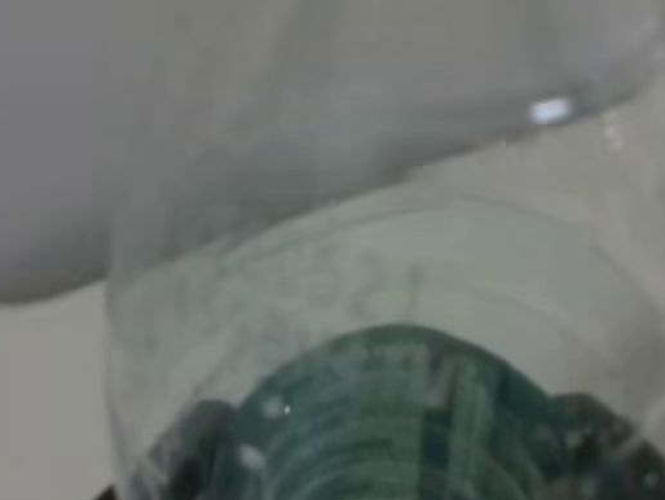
Say which is nearer to the lens: pixel 60,13 or pixel 70,270.
Pixel 60,13.
Say which is nearer to the lens: pixel 48,174 or pixel 64,337.
Pixel 64,337.
How far are pixel 120,74 and pixel 67,303 from each other?
9.0 cm.
what is distance of pixel 120,74 to the camera
29.9 cm.
Give me the range from the camera to pixel 67,303.
26.7 cm.
Estimate how far pixel 60,13 lies from pixel 64,337 in the physical scene.
11.3 cm.
Roughly how far is pixel 48,174 from pixel 70,270 in the actual scene?
4.1 cm.
